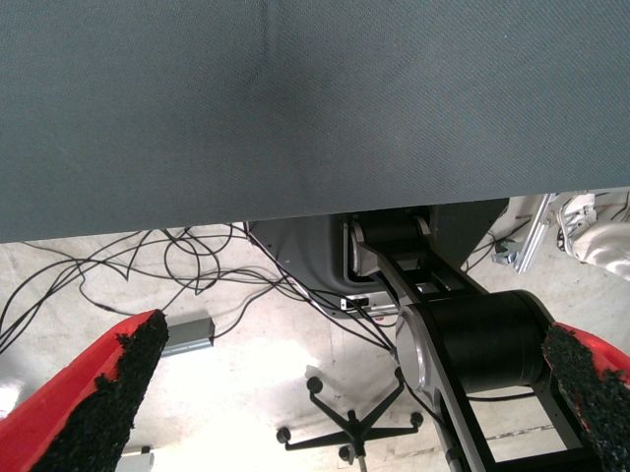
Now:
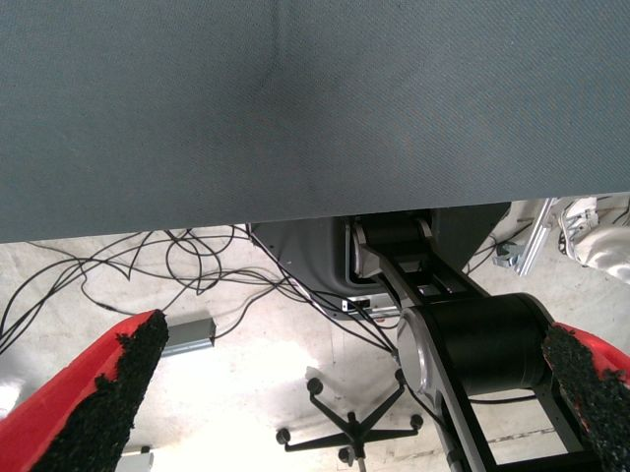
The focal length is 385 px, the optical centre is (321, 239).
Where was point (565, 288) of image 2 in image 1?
[564, 285]
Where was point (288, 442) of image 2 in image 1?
[289, 441]
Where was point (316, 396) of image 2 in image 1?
[316, 395]
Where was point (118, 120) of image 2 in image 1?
[107, 118]
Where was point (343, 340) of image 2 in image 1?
[342, 339]
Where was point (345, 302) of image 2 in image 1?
[343, 300]
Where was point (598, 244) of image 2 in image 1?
[597, 240]
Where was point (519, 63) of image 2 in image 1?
[513, 57]
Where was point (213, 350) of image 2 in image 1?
[212, 350]
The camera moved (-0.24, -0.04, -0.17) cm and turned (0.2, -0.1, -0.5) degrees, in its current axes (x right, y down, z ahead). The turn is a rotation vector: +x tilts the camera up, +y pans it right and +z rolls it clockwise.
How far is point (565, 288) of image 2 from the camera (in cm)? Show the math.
Match in image 1: (564, 285)
Lens distortion: small
Without the rotation = (564, 285) rotated by (-0.2, 0.1, 0.5) degrees = (565, 289)
Parallax in y = 289 − 288 = 1 px, too small to triangulate
Depth by eye ≈ 150.9 cm
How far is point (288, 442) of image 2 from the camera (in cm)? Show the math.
Match in image 1: (289, 441)
Lens distortion: small
Without the rotation = (289, 441) rotated by (-0.2, 0.1, 0.5) degrees = (288, 442)
Parallax in x = 288 − 288 = 0 px, too small to triangulate
Depth by eye ≈ 180.9 cm
